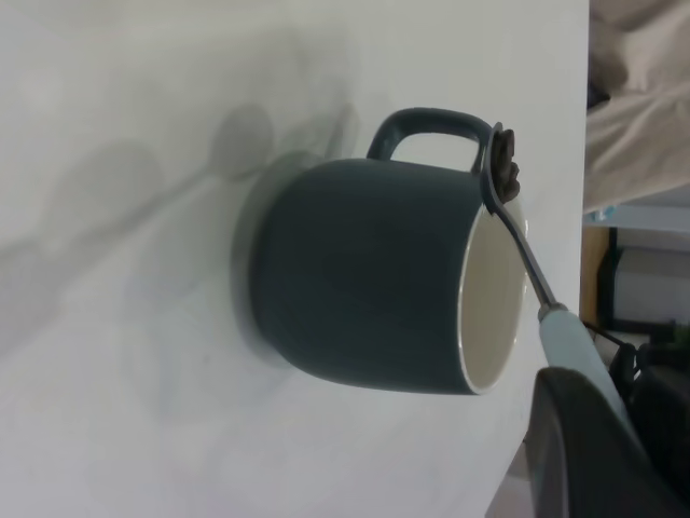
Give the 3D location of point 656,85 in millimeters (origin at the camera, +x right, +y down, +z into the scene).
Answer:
(404, -240, 887)

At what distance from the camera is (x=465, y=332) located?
0.259 metres

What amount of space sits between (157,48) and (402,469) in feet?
0.968

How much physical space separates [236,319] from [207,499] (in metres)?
0.069

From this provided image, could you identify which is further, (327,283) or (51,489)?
(327,283)

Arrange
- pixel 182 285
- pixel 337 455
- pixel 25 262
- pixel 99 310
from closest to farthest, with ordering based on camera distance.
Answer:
pixel 25 262 → pixel 99 310 → pixel 182 285 → pixel 337 455

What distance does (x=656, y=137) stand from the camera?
90.2 cm

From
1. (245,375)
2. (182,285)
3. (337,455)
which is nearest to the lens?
(182,285)

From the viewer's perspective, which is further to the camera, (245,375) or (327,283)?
(245,375)

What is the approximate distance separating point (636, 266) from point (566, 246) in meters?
2.599

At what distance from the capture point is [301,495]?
31.1cm

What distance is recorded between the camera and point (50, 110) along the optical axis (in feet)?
0.602

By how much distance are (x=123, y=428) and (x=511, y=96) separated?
41.2 centimetres

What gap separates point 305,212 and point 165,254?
0.054 m

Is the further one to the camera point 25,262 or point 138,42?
point 138,42

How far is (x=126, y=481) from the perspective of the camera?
0.722 feet

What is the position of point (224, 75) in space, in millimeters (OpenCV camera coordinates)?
(-46, -69, 239)

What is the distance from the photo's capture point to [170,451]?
235 mm

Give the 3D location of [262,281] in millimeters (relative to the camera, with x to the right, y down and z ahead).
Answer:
(-34, 6, 251)

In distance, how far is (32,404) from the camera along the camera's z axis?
0.616ft

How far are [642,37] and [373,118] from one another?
0.663 metres

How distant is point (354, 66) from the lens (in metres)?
0.315

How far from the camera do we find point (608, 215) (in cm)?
122.9
